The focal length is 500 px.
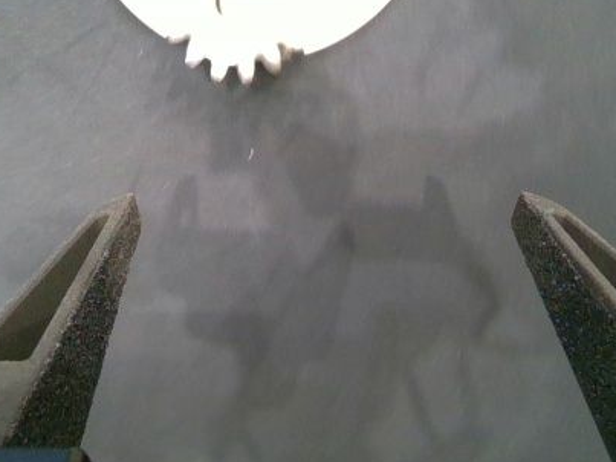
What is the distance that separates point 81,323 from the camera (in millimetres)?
87

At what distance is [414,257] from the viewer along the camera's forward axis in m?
0.215

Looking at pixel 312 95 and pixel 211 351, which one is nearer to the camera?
pixel 312 95

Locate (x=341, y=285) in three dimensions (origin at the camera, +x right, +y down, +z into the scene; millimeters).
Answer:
(14, 24, 218)

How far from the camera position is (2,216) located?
0.213 metres

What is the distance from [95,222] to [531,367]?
0.647 ft

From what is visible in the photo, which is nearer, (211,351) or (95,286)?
(95,286)

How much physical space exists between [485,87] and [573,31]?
0.038m

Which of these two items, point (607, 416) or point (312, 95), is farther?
point (312, 95)

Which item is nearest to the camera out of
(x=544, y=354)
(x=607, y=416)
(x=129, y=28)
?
(x=607, y=416)

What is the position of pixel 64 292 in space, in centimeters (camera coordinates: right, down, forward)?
(-4.6, 1.2, 9.0)

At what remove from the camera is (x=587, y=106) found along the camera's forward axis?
0.662 ft

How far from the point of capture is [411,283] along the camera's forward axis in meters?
0.218

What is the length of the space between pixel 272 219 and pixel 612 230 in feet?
0.464

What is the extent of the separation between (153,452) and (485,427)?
157mm

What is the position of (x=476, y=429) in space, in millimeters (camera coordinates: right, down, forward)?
(77, 91, 231)

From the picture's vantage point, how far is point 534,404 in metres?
0.228

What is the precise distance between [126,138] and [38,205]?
0.051 metres

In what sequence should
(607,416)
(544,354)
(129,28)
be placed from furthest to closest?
1. (544,354)
2. (129,28)
3. (607,416)

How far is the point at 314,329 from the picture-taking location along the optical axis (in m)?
0.222

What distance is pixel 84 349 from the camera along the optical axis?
8.9 cm

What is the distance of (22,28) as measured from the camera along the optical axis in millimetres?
197

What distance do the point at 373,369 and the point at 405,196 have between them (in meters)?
0.079
